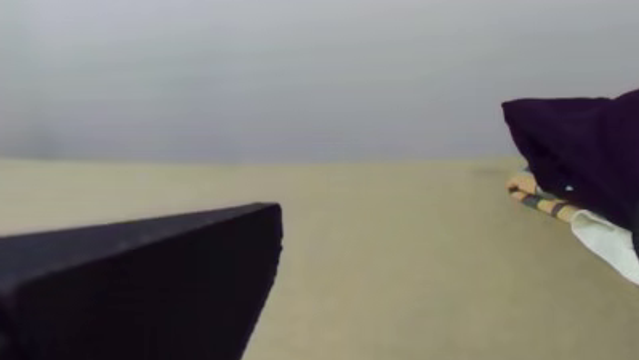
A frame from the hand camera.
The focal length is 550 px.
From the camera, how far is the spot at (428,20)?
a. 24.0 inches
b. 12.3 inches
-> a. 24.0 inches
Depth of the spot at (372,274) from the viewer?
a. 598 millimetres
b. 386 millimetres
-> b. 386 millimetres
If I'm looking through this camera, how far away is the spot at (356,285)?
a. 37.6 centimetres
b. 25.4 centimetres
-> a. 37.6 centimetres
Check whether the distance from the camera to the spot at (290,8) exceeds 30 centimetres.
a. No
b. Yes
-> b. Yes
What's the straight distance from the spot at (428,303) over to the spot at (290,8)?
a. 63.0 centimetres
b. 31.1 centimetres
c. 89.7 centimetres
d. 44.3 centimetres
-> d. 44.3 centimetres
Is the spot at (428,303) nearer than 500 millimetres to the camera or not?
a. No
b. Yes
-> b. Yes
